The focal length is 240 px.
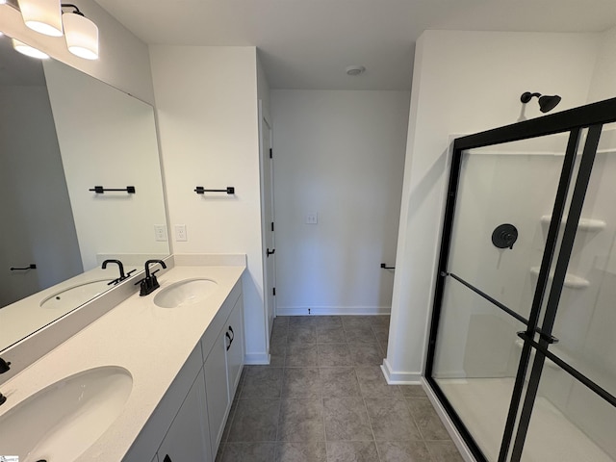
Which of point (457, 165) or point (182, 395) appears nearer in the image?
point (182, 395)

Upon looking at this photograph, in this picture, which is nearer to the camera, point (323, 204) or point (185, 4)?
point (185, 4)

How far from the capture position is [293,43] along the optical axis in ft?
5.41

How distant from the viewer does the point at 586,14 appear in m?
1.36

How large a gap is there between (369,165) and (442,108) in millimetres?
1101

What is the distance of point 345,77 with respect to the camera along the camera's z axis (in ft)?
7.18

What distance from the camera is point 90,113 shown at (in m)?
1.31

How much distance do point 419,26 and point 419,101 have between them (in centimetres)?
41

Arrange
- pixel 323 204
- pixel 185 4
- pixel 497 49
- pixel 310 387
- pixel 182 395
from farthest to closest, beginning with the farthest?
1. pixel 323 204
2. pixel 310 387
3. pixel 497 49
4. pixel 185 4
5. pixel 182 395

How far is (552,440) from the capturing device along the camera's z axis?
4.69 ft

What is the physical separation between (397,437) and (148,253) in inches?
82.7

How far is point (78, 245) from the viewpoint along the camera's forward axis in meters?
1.22

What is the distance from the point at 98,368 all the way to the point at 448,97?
7.55 ft

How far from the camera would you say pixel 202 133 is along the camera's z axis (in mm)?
1797

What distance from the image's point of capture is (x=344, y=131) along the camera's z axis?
2605mm

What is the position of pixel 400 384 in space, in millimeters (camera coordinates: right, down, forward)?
(762, 1260, 2006)

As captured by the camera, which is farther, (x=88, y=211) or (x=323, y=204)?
(x=323, y=204)

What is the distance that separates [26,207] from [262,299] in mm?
1478

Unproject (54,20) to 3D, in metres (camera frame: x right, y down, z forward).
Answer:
(-0.93, -0.77, 0.89)

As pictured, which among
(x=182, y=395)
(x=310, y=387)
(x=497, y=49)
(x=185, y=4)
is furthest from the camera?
(x=310, y=387)

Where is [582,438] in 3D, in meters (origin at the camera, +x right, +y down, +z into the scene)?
(1.64, 1.24, 1.46)

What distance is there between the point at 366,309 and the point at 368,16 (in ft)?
9.02

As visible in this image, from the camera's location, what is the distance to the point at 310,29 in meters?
1.48
